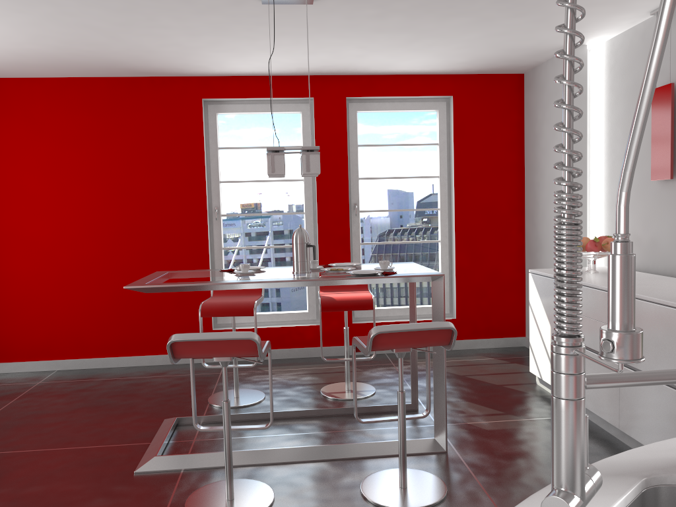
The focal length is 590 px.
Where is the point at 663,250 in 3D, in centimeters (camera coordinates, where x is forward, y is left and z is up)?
(389, -217, 2)

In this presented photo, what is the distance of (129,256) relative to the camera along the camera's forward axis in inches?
208

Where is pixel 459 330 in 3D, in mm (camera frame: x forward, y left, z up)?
(5619, -1163, -738)

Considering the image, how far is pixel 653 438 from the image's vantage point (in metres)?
2.96

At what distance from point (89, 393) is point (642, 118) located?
474 cm

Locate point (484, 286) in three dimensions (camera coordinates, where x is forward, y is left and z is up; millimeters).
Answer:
(5614, -1409, -320)

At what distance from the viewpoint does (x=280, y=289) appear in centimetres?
556

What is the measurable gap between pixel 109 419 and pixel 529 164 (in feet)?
13.6

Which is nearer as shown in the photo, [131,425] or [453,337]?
[453,337]

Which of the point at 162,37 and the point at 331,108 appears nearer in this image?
the point at 162,37

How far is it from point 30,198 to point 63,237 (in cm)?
45

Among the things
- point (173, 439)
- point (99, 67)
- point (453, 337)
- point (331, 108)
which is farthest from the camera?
point (331, 108)

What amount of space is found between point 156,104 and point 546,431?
13.5 ft

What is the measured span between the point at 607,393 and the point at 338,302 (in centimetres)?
181

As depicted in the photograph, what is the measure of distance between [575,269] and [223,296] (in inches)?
153

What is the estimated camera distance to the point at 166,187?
208 inches

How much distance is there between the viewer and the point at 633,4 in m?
3.68

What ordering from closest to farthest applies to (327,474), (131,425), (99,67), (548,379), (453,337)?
(453,337) → (327,474) → (131,425) → (548,379) → (99,67)

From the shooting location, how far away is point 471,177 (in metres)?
5.53

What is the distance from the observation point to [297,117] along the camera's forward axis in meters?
5.47

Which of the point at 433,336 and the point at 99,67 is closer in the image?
the point at 433,336

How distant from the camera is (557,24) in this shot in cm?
405

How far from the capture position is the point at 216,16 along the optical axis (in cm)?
367
